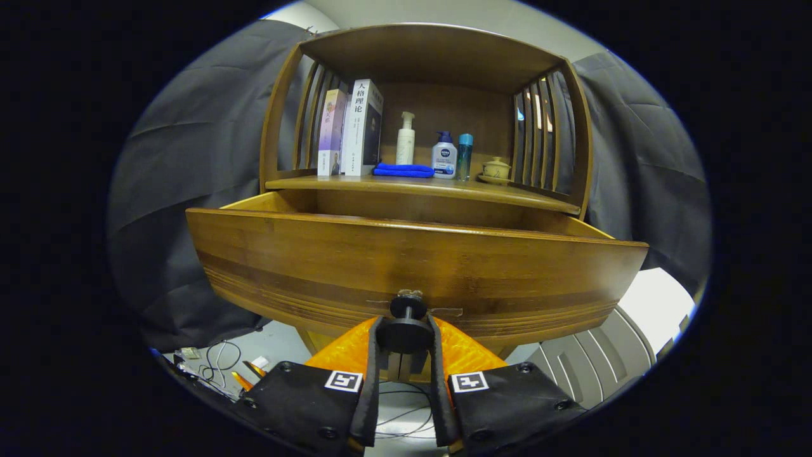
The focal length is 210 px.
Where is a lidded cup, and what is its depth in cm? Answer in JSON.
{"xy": [496, 169], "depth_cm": 48.1}
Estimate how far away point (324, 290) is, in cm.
14.9
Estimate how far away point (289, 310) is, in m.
0.162
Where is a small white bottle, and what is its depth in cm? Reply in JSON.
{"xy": [445, 157], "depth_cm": 46.8}
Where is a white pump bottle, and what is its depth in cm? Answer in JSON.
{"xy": [406, 139], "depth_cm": 46.5}
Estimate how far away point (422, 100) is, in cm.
49.9
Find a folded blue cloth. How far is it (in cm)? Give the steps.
Location: (403, 170)
Opposite edges: (372, 169), (434, 171)
Size in the image = sqrt((434 - 372)^2 + (171 - 169)^2) = 62 px
Real size: about 13.8 cm
Depth = focal length * real size / size in the image = 210 * 13.8 / 62 = 46.7 cm
